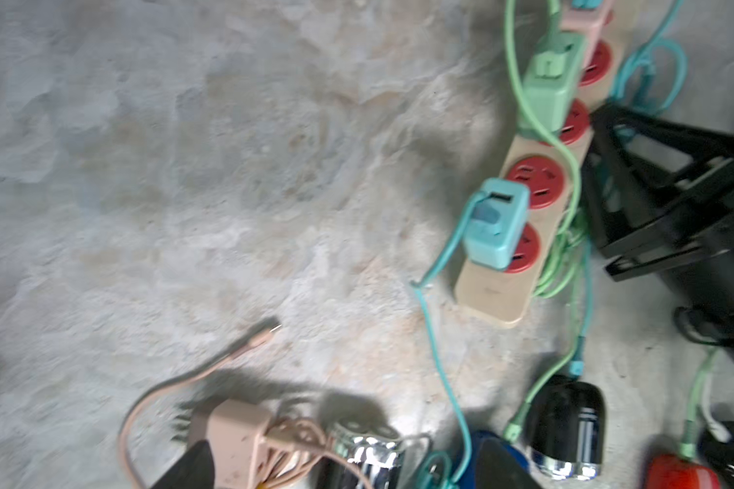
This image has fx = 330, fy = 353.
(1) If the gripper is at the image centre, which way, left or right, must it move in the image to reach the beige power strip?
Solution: right
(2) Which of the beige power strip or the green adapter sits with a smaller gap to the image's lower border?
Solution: the beige power strip
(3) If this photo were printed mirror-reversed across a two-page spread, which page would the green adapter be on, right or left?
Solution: left
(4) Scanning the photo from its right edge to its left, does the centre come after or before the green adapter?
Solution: after
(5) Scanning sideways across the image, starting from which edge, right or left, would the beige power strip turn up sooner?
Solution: right
